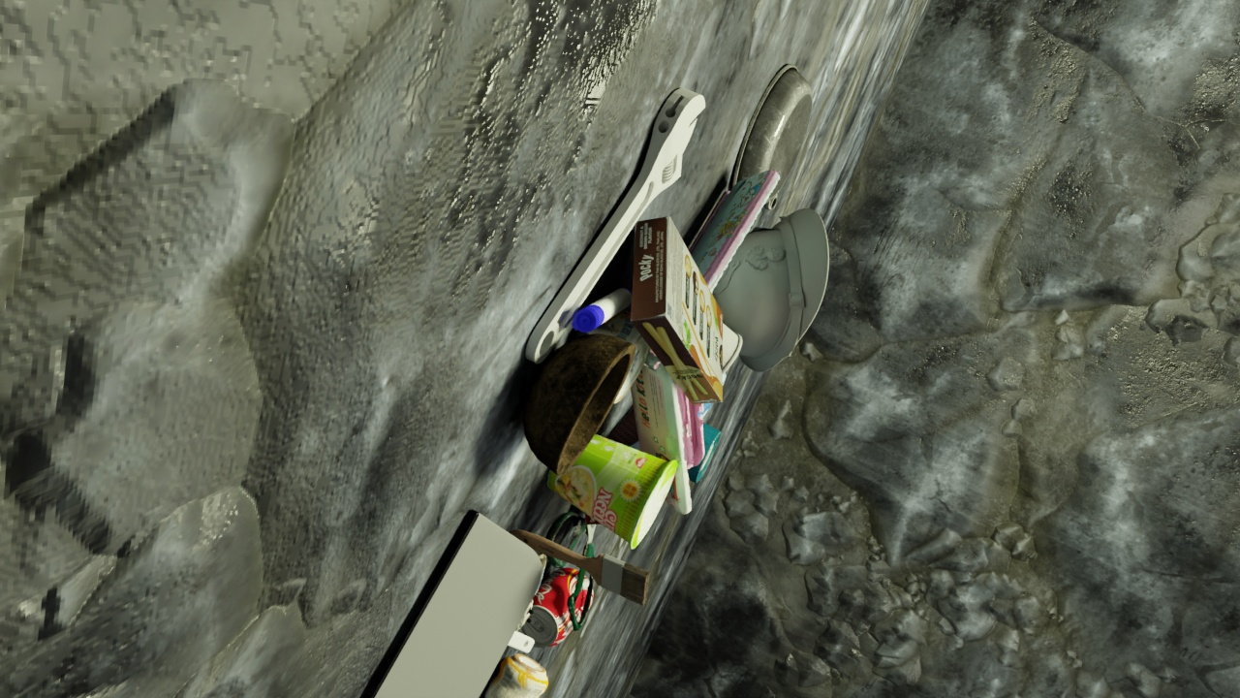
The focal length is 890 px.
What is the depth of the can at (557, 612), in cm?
105.7
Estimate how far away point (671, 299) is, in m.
0.825
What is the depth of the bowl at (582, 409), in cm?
71.8
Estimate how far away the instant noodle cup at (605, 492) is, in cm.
90.2
